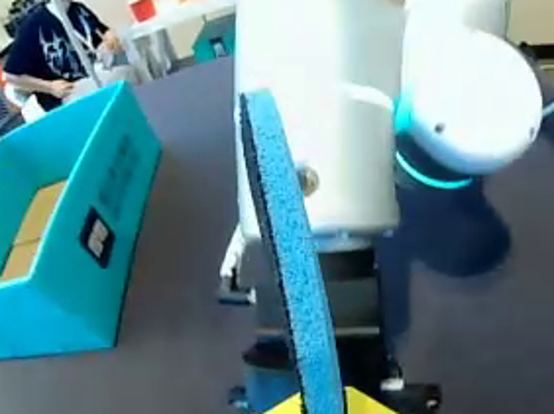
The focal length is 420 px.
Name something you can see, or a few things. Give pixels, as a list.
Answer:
- insole (297, 261)

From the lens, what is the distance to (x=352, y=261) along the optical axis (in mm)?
220

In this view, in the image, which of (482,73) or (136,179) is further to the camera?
(136,179)

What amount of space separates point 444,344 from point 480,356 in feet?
0.110

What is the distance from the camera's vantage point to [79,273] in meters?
0.405

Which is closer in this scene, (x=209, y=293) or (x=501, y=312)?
(x=501, y=312)

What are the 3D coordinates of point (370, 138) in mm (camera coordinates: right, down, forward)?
(49, -37, 216)

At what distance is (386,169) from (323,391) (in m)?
0.161

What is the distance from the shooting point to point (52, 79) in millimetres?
1643

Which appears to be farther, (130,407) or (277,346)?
(130,407)

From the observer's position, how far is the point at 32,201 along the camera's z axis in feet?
2.318

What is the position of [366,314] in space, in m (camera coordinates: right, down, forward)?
(0.045, 0.056, 0.205)

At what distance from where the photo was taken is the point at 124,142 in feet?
1.834

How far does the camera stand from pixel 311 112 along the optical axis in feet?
0.692

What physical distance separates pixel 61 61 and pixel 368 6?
5.986 ft

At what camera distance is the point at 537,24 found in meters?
1.765

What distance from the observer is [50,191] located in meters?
0.709

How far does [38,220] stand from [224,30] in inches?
54.23
